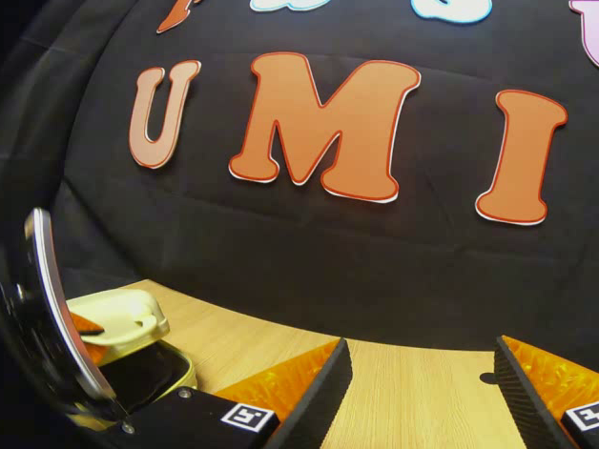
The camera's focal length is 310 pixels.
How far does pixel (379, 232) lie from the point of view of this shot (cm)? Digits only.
56.4
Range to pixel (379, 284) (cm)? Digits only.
59.7
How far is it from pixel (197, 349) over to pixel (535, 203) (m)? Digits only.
0.777
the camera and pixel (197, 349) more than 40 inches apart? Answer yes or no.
no
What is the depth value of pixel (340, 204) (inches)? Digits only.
22.6
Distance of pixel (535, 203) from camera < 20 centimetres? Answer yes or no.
no
